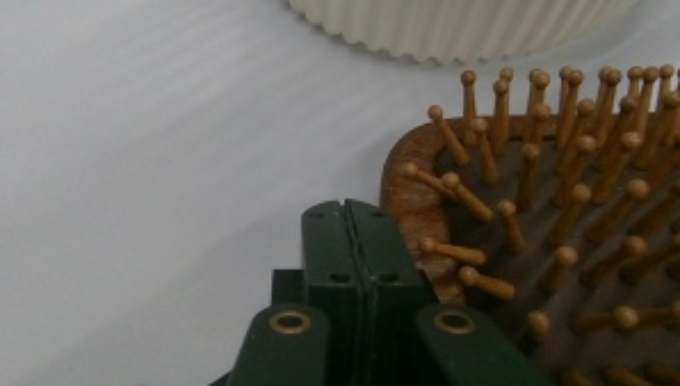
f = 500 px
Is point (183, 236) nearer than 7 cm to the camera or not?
Nope.
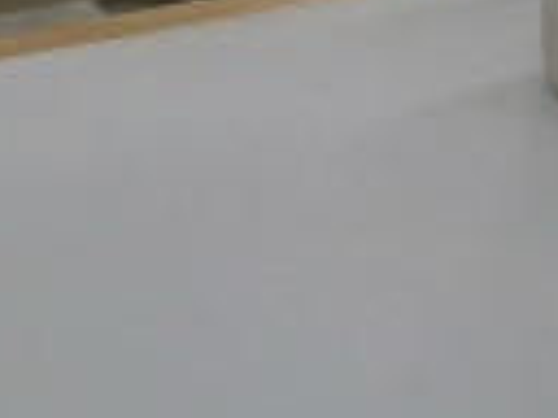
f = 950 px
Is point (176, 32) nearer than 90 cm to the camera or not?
Yep.
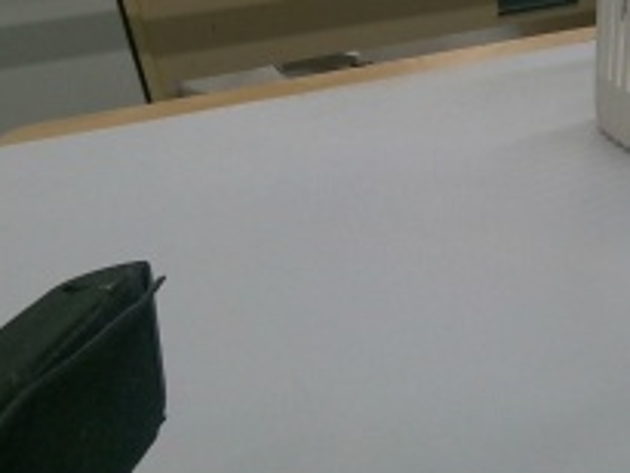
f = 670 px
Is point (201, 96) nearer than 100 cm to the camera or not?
Yep.
